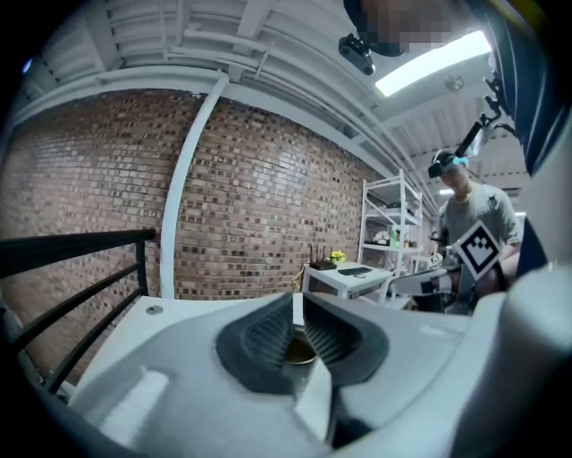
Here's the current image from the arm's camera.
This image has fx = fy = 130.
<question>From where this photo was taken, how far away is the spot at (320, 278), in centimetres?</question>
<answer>111.5 cm or so.</answer>
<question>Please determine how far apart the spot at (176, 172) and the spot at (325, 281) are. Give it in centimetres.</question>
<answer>About 139.2 cm apart.</answer>
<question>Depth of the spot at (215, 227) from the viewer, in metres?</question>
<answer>Its depth is about 0.993 m.</answer>
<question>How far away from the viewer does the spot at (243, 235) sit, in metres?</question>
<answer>The camera is 1.095 m from the spot at (243, 235).</answer>
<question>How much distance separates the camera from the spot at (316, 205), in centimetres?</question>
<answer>The depth is 142.8 cm.</answer>
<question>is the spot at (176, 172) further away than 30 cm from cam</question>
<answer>Yes.</answer>
